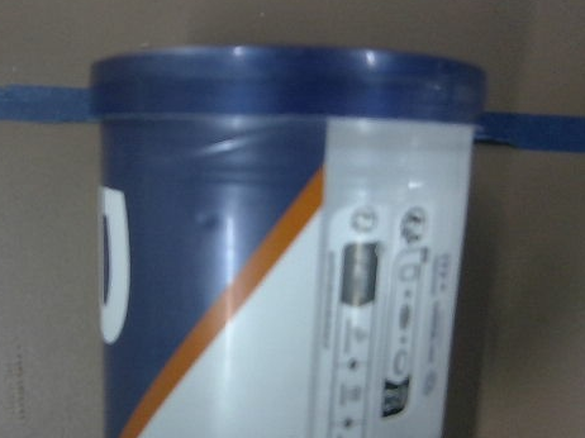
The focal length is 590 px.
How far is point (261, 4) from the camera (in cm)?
15.5
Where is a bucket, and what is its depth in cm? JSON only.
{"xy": [285, 182], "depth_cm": 8.9}
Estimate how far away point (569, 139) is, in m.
0.16
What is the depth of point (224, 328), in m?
0.10
